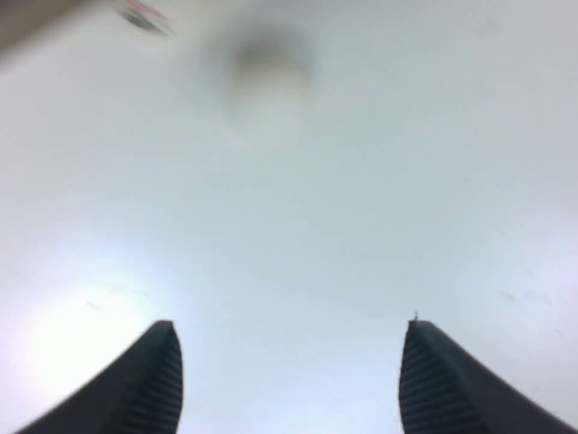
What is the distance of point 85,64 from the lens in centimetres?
24.4

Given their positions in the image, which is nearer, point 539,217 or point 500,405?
point 500,405

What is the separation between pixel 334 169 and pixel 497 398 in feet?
0.642

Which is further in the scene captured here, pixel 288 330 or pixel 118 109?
pixel 288 330

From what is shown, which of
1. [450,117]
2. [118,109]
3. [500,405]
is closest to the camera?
[500,405]

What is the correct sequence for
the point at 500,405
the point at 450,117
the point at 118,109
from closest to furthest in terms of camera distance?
the point at 500,405
the point at 118,109
the point at 450,117

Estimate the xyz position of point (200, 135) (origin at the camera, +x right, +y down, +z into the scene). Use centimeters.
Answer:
(-4.2, -3.9, 25.7)

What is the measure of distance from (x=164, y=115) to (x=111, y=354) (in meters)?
0.120

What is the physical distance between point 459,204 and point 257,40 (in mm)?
132

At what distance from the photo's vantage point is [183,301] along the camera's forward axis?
0.269 meters

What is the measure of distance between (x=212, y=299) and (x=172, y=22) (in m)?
0.132

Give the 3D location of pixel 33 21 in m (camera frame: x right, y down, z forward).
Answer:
(-0.074, -0.057, 0.159)

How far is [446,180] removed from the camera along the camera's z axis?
0.283 metres

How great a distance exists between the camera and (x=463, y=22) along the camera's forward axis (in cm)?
27.1

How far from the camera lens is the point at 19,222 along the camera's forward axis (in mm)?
249

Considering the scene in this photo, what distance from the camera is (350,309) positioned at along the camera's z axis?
0.287 meters

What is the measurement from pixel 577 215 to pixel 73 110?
26.4 centimetres

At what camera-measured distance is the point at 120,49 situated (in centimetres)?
24.5

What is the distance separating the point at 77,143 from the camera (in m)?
0.248

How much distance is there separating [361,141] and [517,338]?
0.476ft

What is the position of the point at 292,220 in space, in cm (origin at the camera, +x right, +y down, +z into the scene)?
(0.2, 0.2, 27.2)

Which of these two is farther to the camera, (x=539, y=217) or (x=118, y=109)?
(x=539, y=217)

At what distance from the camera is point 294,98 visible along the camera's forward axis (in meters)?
0.240
